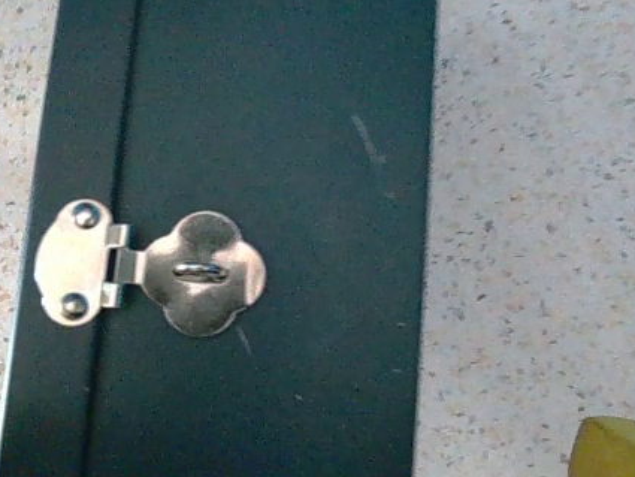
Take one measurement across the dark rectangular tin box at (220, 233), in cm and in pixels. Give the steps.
Physical span ≈ 7.4 cm
Endpoints: (29, 223), (424, 245)
Apparent span = √((424 − 29)² + (245 − 223)²) = 396 px
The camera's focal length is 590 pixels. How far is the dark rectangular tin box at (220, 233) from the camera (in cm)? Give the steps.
Depth = focal length × physical span / apparent span = 590 × 7.4 / 396 = 11.0 cm
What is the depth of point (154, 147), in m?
0.112
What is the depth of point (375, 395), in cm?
10.8
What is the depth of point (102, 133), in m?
0.110
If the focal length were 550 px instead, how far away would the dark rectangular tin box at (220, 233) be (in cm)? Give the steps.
Depth = focal length × physical span / apparent span = 550 × 7.4 / 396 = 10.3 cm
